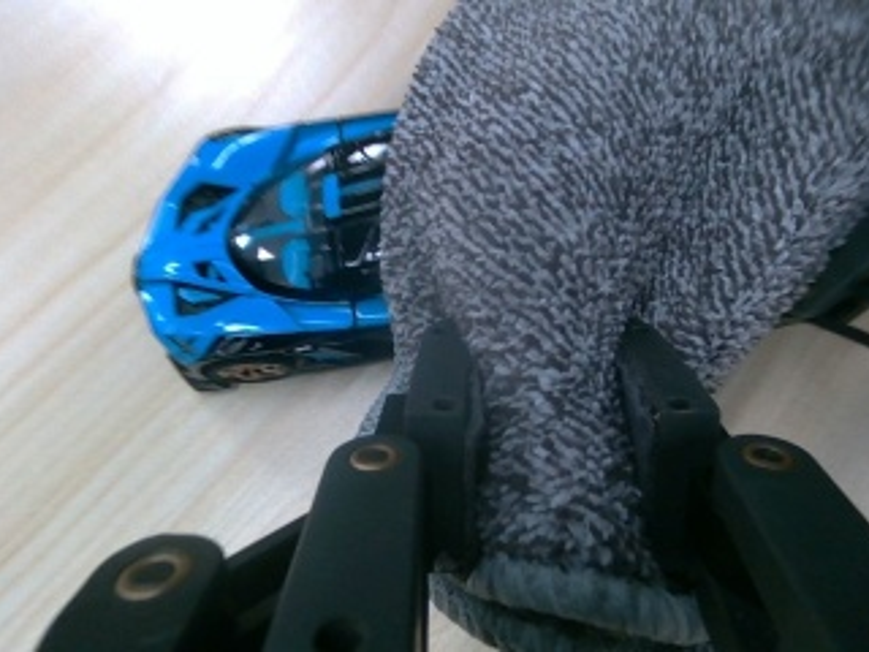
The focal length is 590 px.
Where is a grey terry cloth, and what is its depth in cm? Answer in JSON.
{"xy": [653, 142], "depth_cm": 9.3}
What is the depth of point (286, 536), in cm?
6.9
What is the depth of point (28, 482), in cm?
16.1
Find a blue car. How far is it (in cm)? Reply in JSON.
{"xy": [256, 264], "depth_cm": 15.0}
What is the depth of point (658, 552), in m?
0.077
